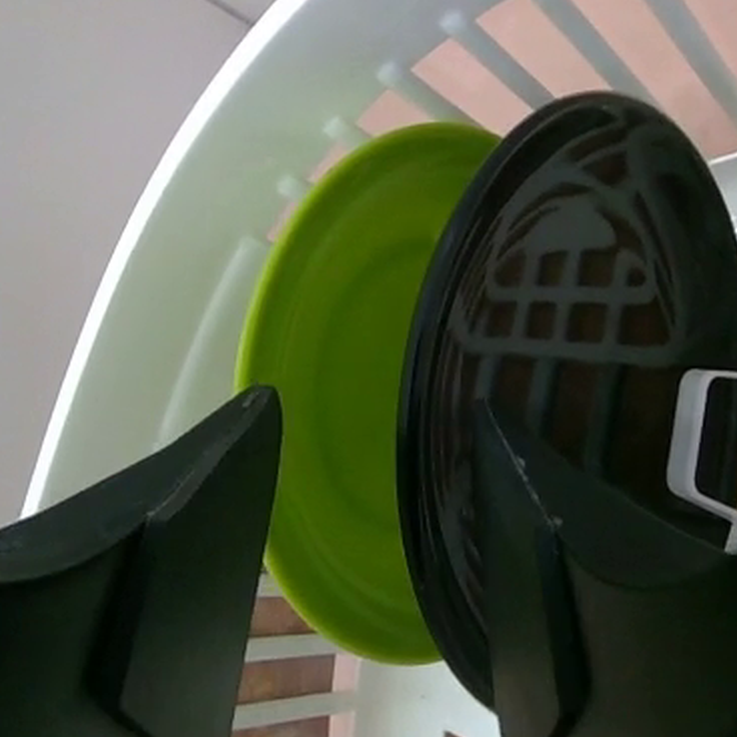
From the camera's perspective, if the gripper moves sideways to knock the white peg aside, is the gripper side farthest from the white peg its right or left? Left
In a left-right flipped copy of this image, is the gripper to the left or right of the white peg? Right
To bring the black plate at (583, 277) to the middle of the view, should the image content be dragged right or left? Left
